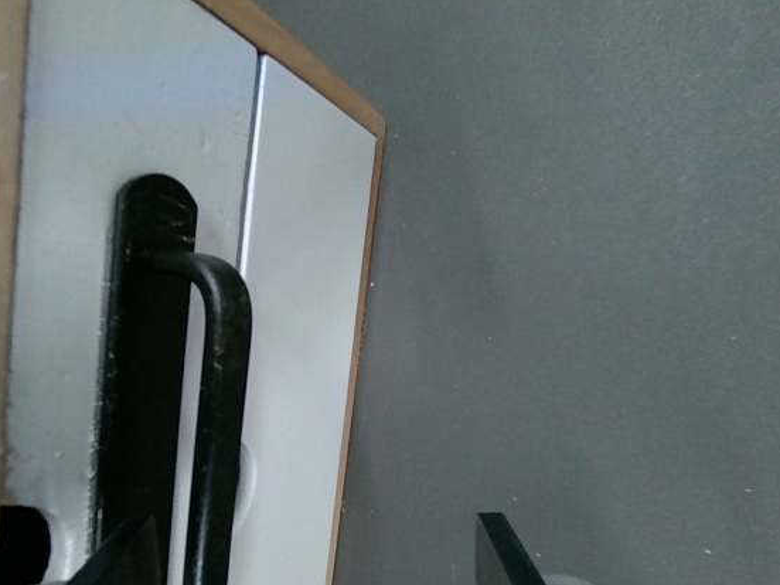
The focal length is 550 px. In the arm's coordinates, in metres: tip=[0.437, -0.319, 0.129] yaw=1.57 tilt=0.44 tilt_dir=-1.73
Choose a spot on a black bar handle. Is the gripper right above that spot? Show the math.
Black bar handle: at (218, 465)
Spot straight below the gripper: (445, 454)
Error right in the picture ≈ -0.017 m
Error up in the picture ≈ 0.029 m
Picture right, in the arm's axes = (cos(yaw), sin(yaw)) = (cos(1.57), sin(1.57)) = (0.001, 1.000)
Picture up, in the arm's axes = (-sin(yaw), cos(yaw)) = (-1.000, 0.001)
Move = error right × picture right + error up × picture up = -0.017 × (0.001, 1.000) + 0.029 × (-1.000, 0.001) = (-0.029, -0.017) m
Goal = tip + move = (0.437, -0.319) + (-0.029, -0.017) = (0.408, -0.336) m
Length of the move = √((-0.029)² + (-0.017)²) = 0.034 m
Lined up (within 0.02 m)? 0.034 ≥ 0.02, so no
